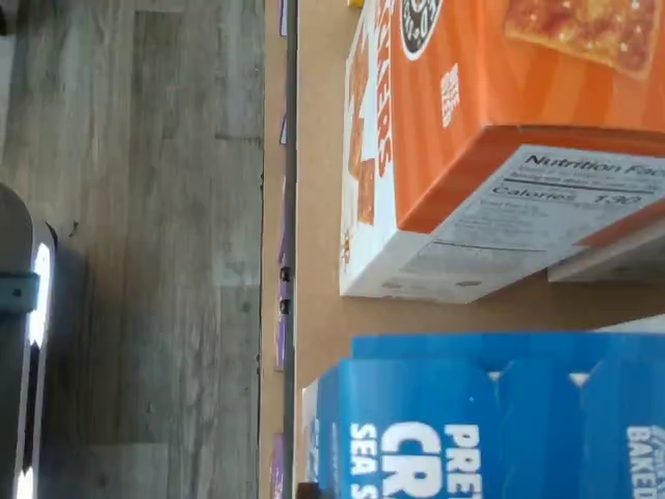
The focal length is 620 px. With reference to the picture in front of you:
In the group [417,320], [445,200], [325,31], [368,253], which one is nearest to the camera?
[445,200]

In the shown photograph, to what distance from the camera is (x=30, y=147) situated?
1.05 m

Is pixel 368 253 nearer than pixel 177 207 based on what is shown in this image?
Yes

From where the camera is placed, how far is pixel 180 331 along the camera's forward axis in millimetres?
1023

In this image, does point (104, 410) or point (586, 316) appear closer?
point (586, 316)

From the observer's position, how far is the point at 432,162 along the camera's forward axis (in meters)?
0.17

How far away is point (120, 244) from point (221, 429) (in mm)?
345

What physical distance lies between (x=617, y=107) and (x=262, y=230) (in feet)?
3.03

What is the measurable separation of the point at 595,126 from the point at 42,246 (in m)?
0.71

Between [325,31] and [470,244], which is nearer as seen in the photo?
[470,244]

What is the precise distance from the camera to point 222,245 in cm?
106.7

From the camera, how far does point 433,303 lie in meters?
0.34

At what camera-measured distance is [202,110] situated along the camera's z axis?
111.7cm

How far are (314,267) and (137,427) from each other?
0.75 metres

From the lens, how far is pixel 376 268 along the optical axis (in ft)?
0.87

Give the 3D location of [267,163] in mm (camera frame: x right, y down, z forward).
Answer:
(-123, -161, 1041)

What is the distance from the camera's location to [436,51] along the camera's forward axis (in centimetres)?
16.8

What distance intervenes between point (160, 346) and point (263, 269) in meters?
0.21

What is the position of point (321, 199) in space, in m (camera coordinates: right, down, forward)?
(-0.011, -0.034, 0.346)

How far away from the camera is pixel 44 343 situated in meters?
0.73

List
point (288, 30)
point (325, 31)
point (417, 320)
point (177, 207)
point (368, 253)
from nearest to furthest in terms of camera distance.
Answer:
point (368, 253)
point (417, 320)
point (325, 31)
point (288, 30)
point (177, 207)

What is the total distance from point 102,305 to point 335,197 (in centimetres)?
77.4

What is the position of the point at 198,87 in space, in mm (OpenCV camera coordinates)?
(-255, -309, 1126)
